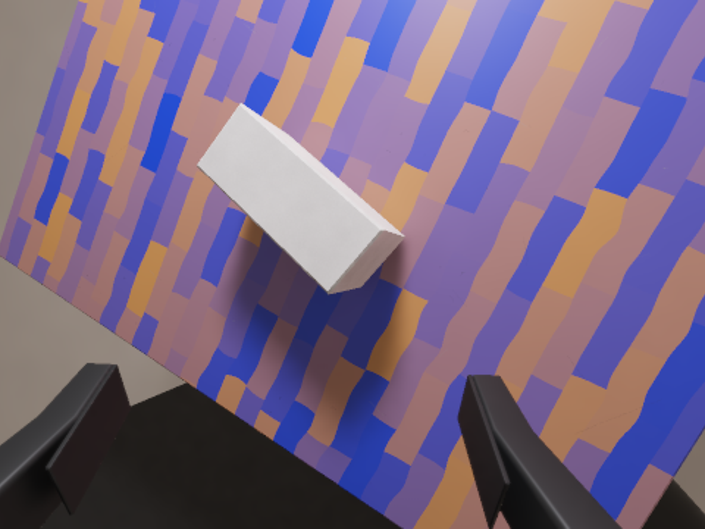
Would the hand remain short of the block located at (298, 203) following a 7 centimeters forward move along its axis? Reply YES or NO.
YES
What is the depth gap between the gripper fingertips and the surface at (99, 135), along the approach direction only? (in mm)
Around 327 millimeters to go.
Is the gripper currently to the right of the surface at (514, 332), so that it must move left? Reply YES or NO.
NO
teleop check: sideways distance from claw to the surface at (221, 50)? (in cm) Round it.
Something like 9 centimeters to the left.
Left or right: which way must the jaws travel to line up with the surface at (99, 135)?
Looks like left.
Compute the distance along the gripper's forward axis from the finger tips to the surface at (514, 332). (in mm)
Roughly 152 millimeters.
